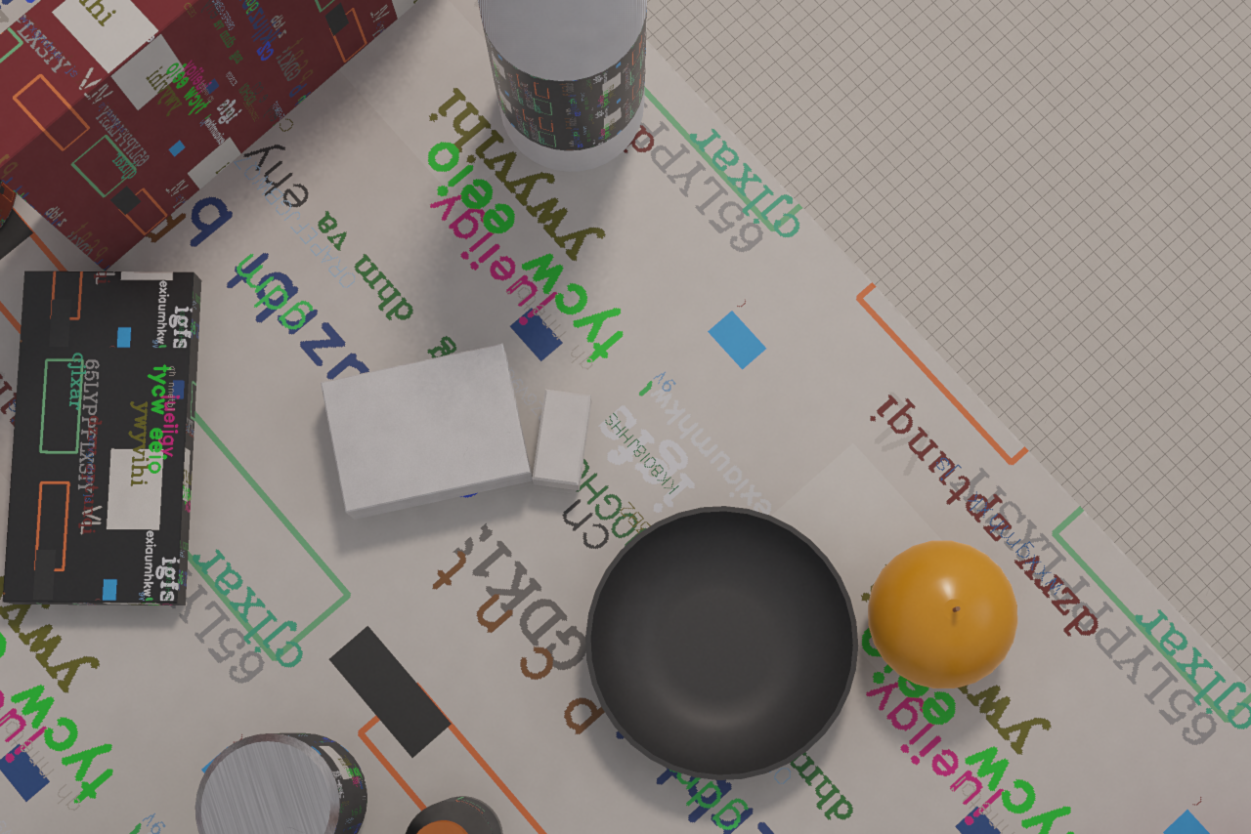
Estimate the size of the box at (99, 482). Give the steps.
True size ≈ 19.4 cm
Opposite edges: (94, 604), (110, 272)
Size in pixels = sqrt((110 - 94)^2 + (604 - 272)^2) = 332 px
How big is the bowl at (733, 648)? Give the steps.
True size ≈ 15.2 cm
Opposite edges: (599, 582), (843, 703)
Size in pixels = sqrt((843 - 599)^2 + (703 - 582)^2) = 272 px
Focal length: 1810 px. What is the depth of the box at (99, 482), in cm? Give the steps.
Distance from the camera = focal length * true size / size in pixels = 1810 * 19.4 / 332 = 105.8 cm
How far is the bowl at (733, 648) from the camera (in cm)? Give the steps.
Distance from the camera = focal length * true size / size in pixels = 1810 * 15.2 / 272 = 101.1 cm
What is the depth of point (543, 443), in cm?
104.1
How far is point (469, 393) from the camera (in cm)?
103.6
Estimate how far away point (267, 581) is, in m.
1.053
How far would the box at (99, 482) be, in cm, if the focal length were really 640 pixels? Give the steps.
Distance from the camera = focal length * true size / size in pixels = 640 * 19.4 / 332 = 37.4 cm
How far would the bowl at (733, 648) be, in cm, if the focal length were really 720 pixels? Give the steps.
Distance from the camera = focal length * true size / size in pixels = 720 * 15.2 / 272 = 40.2 cm
